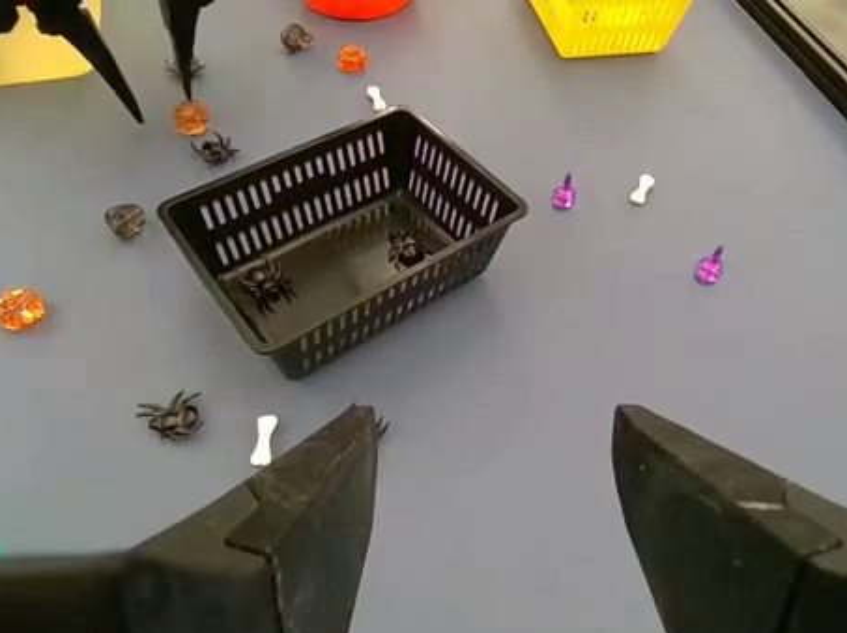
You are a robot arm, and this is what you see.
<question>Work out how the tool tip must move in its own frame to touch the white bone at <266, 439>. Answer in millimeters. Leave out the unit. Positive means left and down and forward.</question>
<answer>(91, 90, 153)</answer>
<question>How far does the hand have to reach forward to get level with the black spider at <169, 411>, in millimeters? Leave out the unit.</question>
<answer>164</answer>
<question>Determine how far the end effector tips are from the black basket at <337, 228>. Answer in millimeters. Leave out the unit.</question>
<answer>281</answer>
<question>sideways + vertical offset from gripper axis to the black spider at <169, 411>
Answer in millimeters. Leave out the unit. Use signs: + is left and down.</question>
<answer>(140, 81)</answer>
